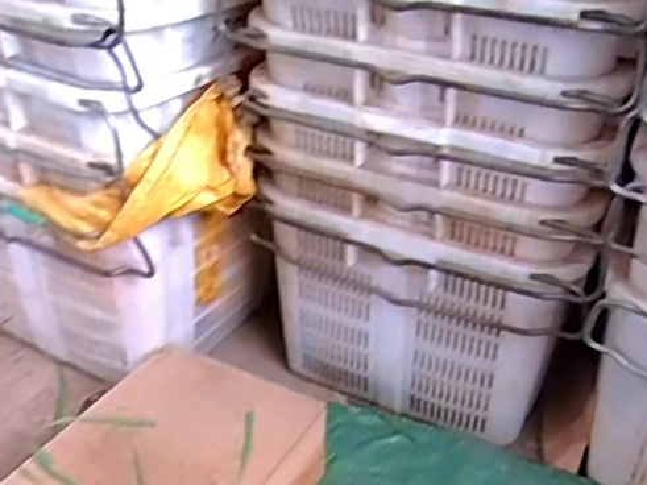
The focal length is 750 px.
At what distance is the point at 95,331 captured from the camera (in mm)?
1187

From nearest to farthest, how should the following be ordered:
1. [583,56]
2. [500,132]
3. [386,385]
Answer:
1. [583,56]
2. [500,132]
3. [386,385]

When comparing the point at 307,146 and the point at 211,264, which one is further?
the point at 211,264

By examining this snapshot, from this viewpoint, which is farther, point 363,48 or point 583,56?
point 363,48

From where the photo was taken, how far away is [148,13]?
927 mm

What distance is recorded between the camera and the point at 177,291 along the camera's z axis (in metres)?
1.167

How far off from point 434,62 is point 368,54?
0.081 meters

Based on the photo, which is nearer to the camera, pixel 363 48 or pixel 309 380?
pixel 363 48

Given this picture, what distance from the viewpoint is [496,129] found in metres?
0.882

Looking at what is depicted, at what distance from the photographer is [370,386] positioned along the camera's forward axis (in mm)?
1209

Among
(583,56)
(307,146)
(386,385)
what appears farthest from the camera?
(386,385)

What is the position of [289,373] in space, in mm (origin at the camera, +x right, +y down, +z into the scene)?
(-61, 233, 1334)

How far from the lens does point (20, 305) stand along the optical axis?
1.255m

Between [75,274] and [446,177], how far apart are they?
1.869 ft

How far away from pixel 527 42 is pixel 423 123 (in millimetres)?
159

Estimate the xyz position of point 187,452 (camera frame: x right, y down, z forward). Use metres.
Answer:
(-0.170, 0.264, 0.948)

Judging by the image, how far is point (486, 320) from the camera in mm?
1021

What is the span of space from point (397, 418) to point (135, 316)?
438mm

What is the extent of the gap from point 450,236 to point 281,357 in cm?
48.1

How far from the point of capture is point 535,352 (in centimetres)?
105.2

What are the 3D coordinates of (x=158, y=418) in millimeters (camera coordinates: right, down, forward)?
(-220, 236, 1012)

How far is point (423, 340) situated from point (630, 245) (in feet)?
1.148

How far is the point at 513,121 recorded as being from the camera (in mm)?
860
